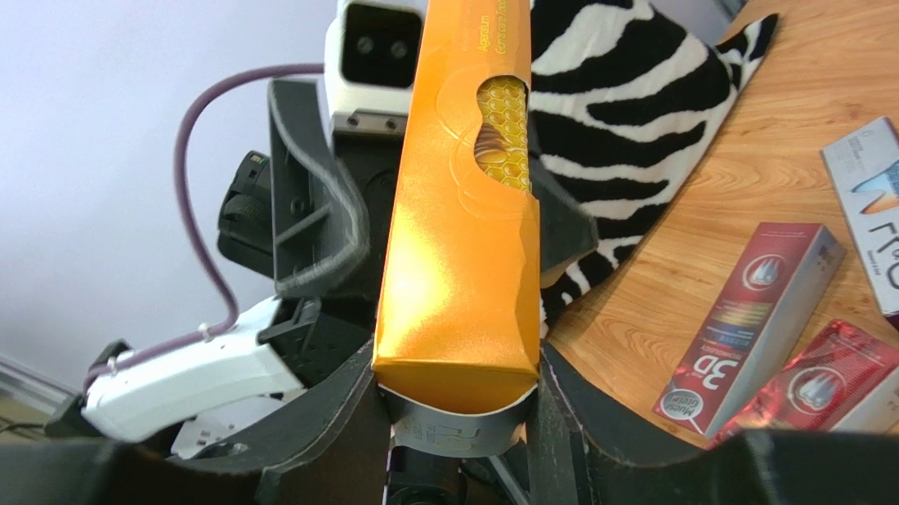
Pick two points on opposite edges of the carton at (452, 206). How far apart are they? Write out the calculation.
Real size ~ 3.9 cm
Edge pixels: (394, 206), (540, 207)
Apparent size = sqrt((540 - 394)**2 + (207 - 206)**2) = 146 px
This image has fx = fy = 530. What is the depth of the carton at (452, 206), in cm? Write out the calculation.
Distance from the camera = focal length * real size / apparent size = 530 * 3.9 / 146 = 14.2 cm
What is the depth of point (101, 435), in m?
0.42
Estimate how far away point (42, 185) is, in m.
0.62
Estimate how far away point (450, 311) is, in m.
0.12
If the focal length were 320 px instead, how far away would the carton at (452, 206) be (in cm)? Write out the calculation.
Distance from the camera = focal length * real size / apparent size = 320 * 3.9 / 146 = 8.5 cm
